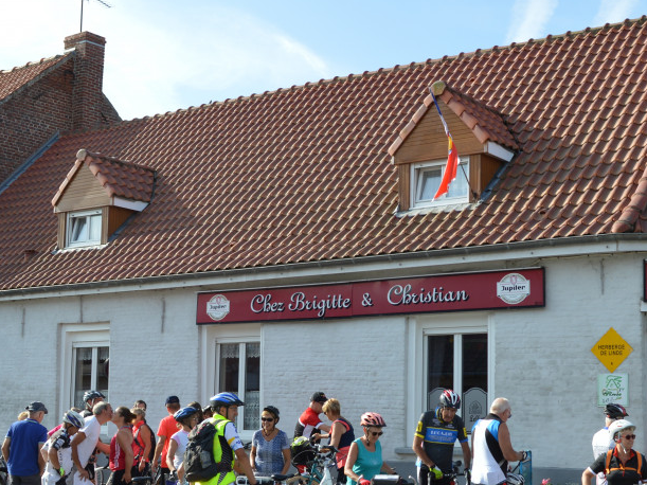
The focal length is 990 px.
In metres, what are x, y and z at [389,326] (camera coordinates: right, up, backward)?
(0.95, -1.22, -14.35)

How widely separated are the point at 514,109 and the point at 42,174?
41.3 ft

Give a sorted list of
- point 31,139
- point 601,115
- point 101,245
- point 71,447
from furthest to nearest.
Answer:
point 31,139 > point 101,245 > point 601,115 > point 71,447

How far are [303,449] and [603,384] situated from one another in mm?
3899

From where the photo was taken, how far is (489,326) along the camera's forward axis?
13.4m

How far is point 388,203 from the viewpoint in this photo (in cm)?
1555

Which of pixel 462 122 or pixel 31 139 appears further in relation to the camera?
pixel 31 139

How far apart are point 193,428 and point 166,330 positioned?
7203 millimetres

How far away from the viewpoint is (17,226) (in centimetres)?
2197

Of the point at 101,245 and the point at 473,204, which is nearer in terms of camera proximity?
the point at 473,204

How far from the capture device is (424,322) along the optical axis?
46.5ft

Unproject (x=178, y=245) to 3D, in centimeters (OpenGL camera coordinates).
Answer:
(-250, -6, -1773)

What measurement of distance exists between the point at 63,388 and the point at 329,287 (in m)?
6.38

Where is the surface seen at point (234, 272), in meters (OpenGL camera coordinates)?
(-1.39, -0.48, -15.90)

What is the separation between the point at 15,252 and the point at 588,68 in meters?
12.0

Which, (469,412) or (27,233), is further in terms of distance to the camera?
(27,233)

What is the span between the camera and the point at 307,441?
12426mm

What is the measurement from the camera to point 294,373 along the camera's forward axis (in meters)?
15.4

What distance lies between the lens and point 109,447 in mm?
13913

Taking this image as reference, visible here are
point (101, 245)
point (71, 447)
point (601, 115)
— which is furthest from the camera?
point (101, 245)

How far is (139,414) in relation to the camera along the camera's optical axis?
1432cm

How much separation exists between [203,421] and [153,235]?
934 centimetres

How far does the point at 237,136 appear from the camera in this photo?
20.4 m
